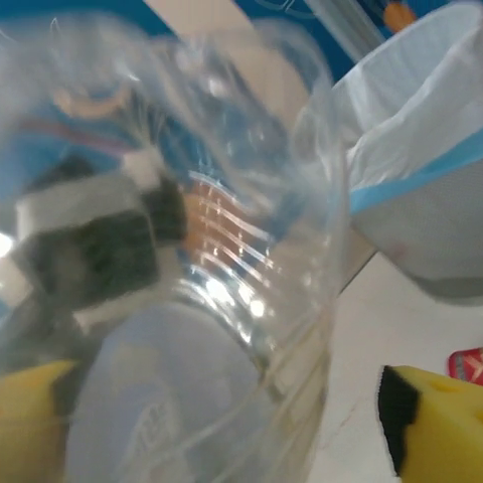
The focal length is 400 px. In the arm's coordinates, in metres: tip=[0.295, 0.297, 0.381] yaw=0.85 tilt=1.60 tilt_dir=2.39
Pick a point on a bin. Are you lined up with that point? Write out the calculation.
Bin: at (472, 201)
Spot straight below the gripper: below the image
Error right in the image: about 0.133 m
Error up in the image: about 0.307 m
Image right, in the arm's axes = (cos(yaw), sin(yaw)) = (cos(0.85), sin(0.85)) = (0.660, 0.751)
Image up, in the arm's axes = (-sin(yaw), cos(yaw)) = (-0.751, 0.660)
Move = error right * image right + error up * image up = 0.133 * (0.660, 0.751) + 0.307 * (-0.751, 0.660) = (-0.143, 0.303) m
New position = tip + move = (0.295, 0.297) + (-0.143, 0.303) = (0.152, 0.600) m
Length of the move = sqrt((-0.143)^2 + 0.303^2) = 0.335 m
Lined up (within 0.02 m)? 0.335 >= 0.02, so no
